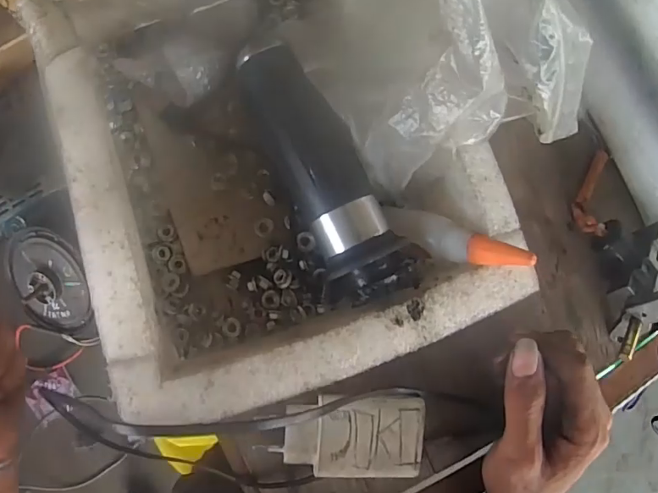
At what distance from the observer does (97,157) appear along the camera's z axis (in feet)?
0.704

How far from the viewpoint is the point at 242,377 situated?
0.212m

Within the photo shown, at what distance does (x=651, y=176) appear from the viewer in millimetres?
321

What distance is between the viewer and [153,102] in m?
0.270

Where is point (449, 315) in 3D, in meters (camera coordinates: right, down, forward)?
(0.055, 0.030, 0.231)

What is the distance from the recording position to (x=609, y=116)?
335 millimetres

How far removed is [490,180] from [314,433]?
0.542 ft

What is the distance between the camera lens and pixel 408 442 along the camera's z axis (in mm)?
281

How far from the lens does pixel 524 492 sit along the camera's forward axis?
0.259 m

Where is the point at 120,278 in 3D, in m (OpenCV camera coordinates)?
(-0.088, 0.013, 0.209)

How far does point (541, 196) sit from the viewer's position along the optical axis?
0.343 m

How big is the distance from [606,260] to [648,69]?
0.129m

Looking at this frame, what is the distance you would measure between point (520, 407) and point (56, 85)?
0.934 feet

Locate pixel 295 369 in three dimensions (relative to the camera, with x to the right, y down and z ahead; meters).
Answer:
(-0.014, 0.052, 0.216)

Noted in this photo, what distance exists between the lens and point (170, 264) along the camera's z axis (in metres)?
0.270
